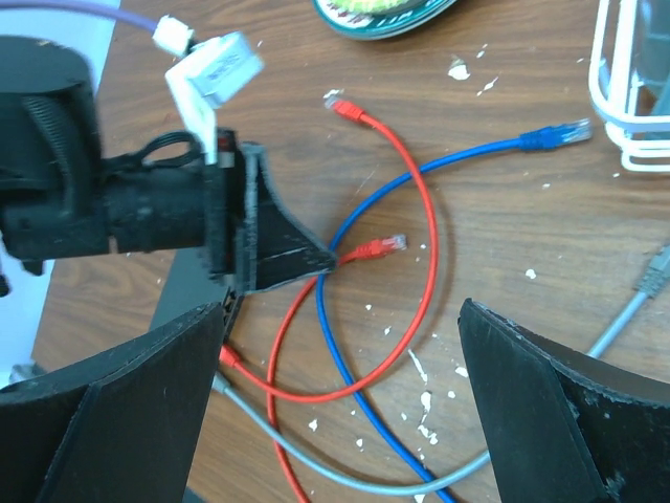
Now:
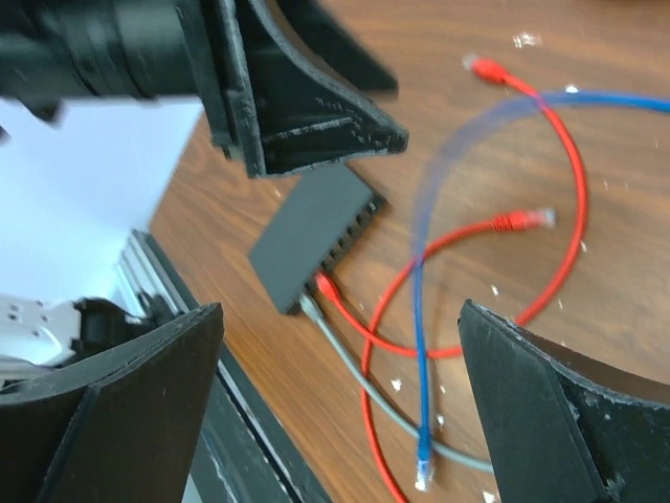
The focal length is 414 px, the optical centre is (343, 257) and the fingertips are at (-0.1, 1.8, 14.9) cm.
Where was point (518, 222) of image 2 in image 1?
[377, 250]
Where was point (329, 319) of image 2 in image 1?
[236, 385]
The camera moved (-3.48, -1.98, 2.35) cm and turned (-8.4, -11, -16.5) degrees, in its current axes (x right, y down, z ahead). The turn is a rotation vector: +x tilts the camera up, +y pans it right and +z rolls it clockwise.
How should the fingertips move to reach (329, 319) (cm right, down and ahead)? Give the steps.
Same point in image 1: (236, 385)
Lens distortion: small
With the camera's turn undone = (236, 385) rotated by (8.4, 11, 16.5) degrees = (297, 296)
Shift in x = 297 - 329 = -32 px
Pixels from centre = 297 - 343 = -46 px
Depth = (focal length * move right - pixels from centre * move ahead) / shift = (414 * (-3.48) - (-46) * 2.35) / (-32) = (-1440.72 - (-108.1)) / (-32) = -1332.62 / (-32) = 41.6 cm
Right of the camera = (x - centre x) * depth / focal length = (329 - 343) * 41.6 / 414 = -1.4 cm
Down from the camera = (y - centre y) * depth / focal length = (319 - 257) * 41.6 / 414 = 6.2 cm
Offset = (right, down, depth) - fingertips = (-1.4, 6.2, 41.6) - (-0.1, 1.8, 14.9) = (-1.3, 4.4, 26.7) cm
Would closing now pinch that exact spot? no
